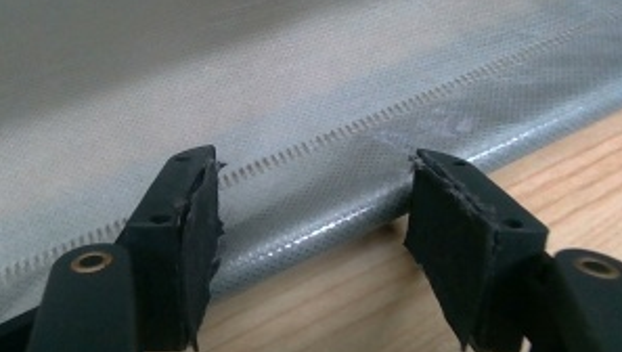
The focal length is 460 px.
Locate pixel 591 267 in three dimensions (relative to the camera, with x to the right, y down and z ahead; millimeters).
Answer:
(40, 13, 68)

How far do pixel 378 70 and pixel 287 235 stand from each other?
6.0 cm

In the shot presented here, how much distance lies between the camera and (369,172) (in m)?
0.105

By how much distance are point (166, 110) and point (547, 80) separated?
0.102 metres

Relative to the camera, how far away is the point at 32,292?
8.9 centimetres

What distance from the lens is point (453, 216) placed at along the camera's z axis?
3.17 inches

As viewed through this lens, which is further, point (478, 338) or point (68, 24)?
point (68, 24)

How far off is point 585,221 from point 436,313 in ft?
0.151

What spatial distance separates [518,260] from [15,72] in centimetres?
13.8

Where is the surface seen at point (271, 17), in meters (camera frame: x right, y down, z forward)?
(-0.013, -0.051, 0.144)

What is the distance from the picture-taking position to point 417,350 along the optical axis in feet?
0.337

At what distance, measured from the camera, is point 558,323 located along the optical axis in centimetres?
6.4

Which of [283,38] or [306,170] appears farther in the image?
[283,38]

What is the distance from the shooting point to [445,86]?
0.125 m

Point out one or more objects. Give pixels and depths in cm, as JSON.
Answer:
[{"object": "low grey sheet", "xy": [248, 66], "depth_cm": 13.0}]

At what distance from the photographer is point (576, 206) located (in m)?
0.121

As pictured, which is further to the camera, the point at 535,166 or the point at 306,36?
the point at 306,36

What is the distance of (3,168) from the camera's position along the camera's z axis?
105mm
